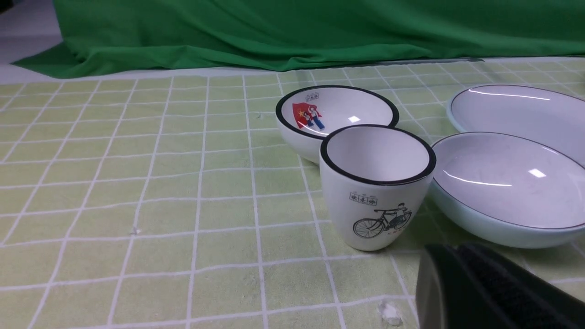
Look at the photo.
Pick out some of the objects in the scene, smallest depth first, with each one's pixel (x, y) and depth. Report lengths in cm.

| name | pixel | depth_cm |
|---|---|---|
| white cup | [375, 179] | 31.8 |
| white bowl | [502, 189] | 36.2 |
| white bowl | [305, 116] | 42.2 |
| white plate | [556, 120] | 46.2 |
| green cloth | [101, 37] | 56.9 |

